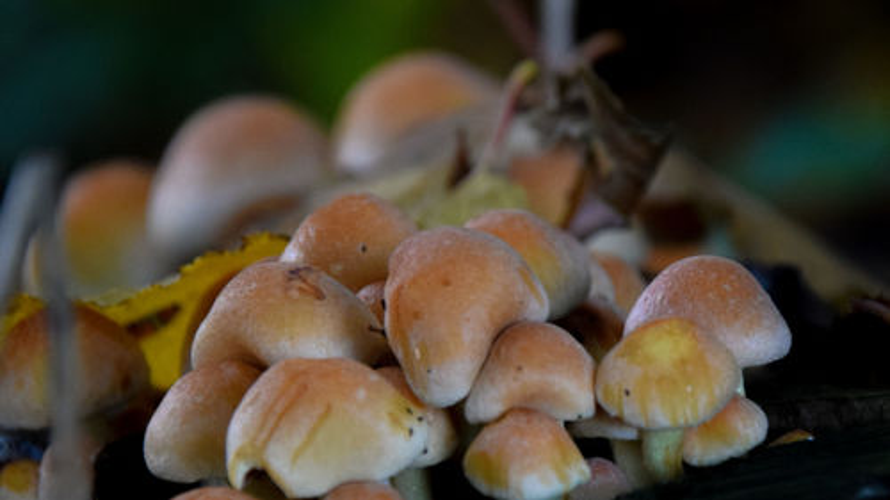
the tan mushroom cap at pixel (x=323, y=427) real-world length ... 3.5 cm
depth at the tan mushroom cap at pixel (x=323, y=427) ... 25.3 cm
